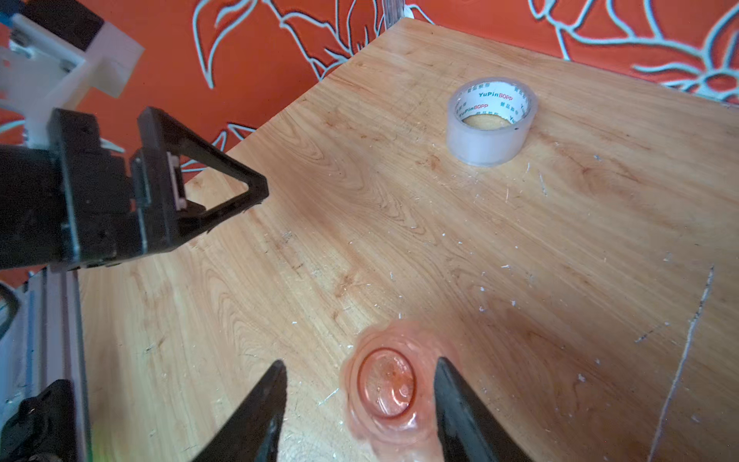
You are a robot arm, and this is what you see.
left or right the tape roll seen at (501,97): Right
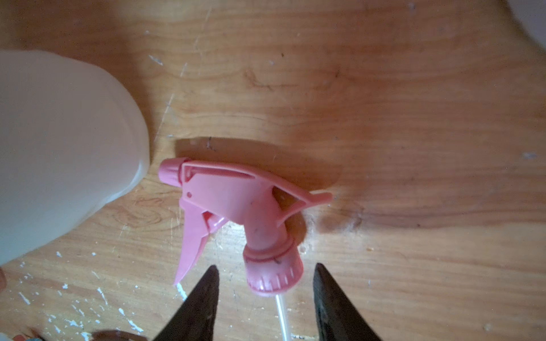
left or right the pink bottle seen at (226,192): Left
